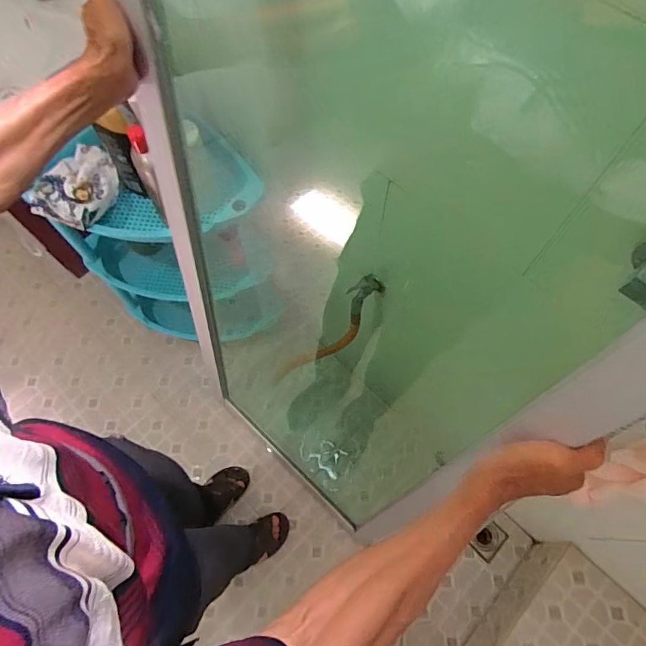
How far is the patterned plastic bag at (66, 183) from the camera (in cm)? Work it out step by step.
Edge pixels: (32, 213), (106, 151)
Physical size ≈ 18.8 cm
Size in the image = √((106 − 32)² + (213 − 151)²) = 97 px
Focal length ≈ 450 px
Depth = focal length × physical size ÷ size in the image = 450 × 18.8 ÷ 97 = 87.2 cm
